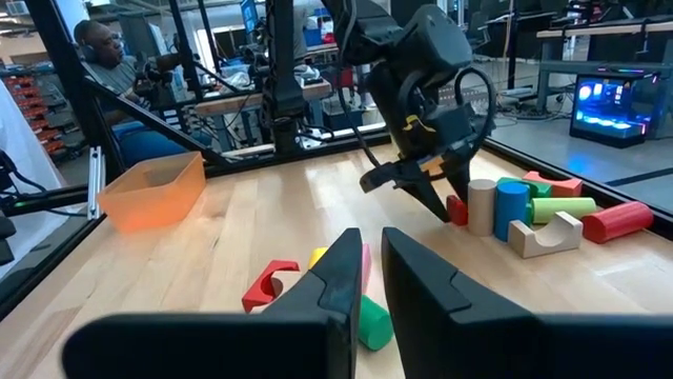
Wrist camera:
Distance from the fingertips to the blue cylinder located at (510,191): 30.5 centimeters.
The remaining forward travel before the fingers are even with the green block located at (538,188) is 29.5 centimeters.
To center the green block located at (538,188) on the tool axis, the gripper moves 23.6 centimeters right and 9.0 centimeters down.
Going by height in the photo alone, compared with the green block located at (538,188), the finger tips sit lower.
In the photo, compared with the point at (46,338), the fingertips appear higher.
